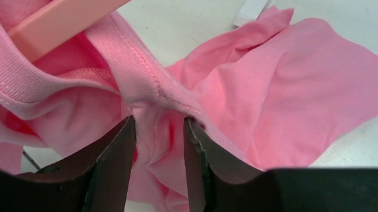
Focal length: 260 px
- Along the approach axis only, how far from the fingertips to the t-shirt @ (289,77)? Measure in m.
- Around 0.141 metres.
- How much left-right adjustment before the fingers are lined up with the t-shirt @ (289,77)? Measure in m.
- Right by 0.155 metres.
